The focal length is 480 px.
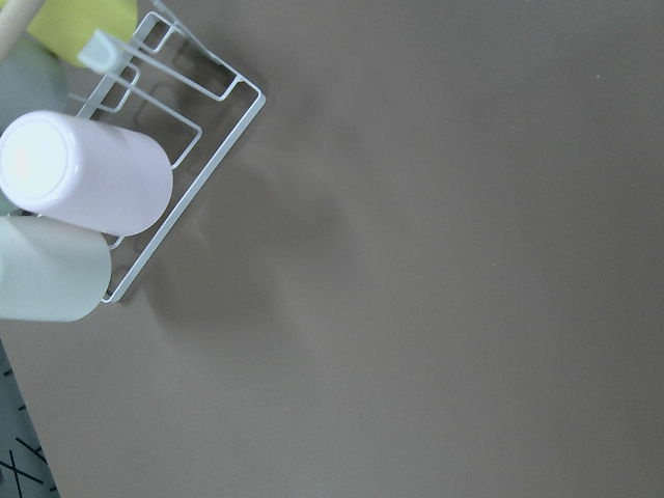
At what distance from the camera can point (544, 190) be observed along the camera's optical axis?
373mm

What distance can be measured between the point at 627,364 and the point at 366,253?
212 millimetres

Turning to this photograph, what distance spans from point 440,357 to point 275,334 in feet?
0.44

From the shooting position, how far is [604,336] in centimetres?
36.2

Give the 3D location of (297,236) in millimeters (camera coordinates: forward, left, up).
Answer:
(403, 29, 13)

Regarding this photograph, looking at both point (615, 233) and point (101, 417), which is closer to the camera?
point (615, 233)

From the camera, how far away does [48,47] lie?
276mm

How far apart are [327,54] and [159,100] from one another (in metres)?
0.15

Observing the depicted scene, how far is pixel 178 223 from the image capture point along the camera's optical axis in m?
0.42

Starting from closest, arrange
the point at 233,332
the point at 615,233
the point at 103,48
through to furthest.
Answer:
the point at 103,48 → the point at 615,233 → the point at 233,332

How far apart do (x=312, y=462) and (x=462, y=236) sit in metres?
0.22

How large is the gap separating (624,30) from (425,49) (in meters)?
0.15

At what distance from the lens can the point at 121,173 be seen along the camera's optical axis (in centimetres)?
29.5

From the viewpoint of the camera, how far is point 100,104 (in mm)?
438

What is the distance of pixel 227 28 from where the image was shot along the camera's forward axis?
421mm

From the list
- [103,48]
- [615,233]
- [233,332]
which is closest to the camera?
[103,48]

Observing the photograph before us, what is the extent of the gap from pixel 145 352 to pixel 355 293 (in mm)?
191

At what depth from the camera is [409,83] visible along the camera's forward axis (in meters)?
0.39

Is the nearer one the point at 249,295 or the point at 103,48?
the point at 103,48

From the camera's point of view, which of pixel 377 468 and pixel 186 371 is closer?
pixel 377 468

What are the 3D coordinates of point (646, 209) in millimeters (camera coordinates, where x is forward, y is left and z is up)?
(361, -236, 32)

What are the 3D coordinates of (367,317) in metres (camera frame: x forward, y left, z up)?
(0.391, -0.029, -0.054)

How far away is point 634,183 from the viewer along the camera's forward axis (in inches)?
14.29
